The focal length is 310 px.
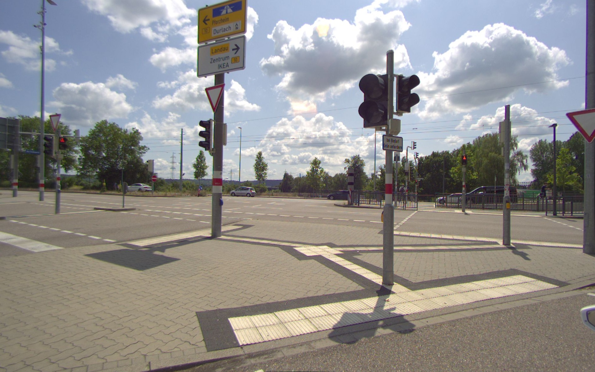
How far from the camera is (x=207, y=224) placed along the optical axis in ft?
35.3

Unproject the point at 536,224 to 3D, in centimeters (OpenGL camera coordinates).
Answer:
(911, -133, -1172)

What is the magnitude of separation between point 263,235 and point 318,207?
30.5ft

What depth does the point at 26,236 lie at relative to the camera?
7598mm

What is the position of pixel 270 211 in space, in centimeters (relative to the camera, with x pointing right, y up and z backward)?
(-145, -111, -1490)

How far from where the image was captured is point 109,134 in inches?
2476

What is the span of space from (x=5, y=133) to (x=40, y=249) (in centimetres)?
2695

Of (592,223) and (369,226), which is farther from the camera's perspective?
(592,223)

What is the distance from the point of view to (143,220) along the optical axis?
36.7 ft

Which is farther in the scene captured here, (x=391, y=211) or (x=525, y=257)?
(x=391, y=211)

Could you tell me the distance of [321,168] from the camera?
176 feet

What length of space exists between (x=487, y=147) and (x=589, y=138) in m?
67.8

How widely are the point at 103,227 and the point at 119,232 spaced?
4.53ft

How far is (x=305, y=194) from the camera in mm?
53864

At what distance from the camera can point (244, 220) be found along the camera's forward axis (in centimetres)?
1157

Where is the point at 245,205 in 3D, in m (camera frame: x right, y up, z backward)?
(-3.39, -1.02, -18.96)

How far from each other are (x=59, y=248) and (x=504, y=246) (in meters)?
10.1

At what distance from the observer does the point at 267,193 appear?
55813mm

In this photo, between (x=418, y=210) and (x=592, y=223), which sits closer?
(x=592, y=223)

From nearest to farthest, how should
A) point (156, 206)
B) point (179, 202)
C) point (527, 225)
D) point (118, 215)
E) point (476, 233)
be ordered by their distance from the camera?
point (476, 233)
point (527, 225)
point (118, 215)
point (156, 206)
point (179, 202)

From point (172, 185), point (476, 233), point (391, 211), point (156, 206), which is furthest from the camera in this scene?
point (172, 185)

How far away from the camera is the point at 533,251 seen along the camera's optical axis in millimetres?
6946

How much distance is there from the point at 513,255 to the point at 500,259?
61 centimetres
